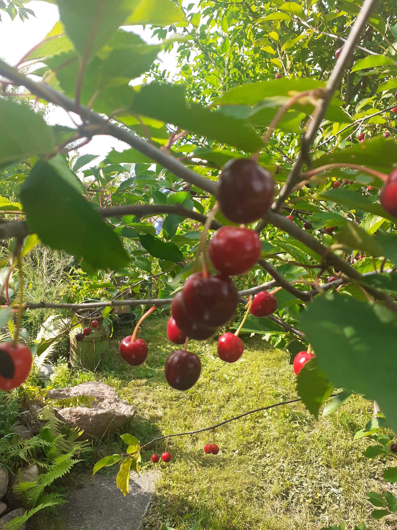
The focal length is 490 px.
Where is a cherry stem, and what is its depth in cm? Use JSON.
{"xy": [347, 165], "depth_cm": 16.9}
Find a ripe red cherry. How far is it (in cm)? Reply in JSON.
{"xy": [245, 191], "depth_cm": 15.1}
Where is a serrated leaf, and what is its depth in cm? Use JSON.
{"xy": [69, 217], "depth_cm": 16.7}
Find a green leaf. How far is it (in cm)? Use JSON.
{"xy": [194, 116], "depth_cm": 16.1}
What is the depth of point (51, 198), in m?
0.167
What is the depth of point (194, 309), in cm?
17.9
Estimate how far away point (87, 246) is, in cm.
16.9
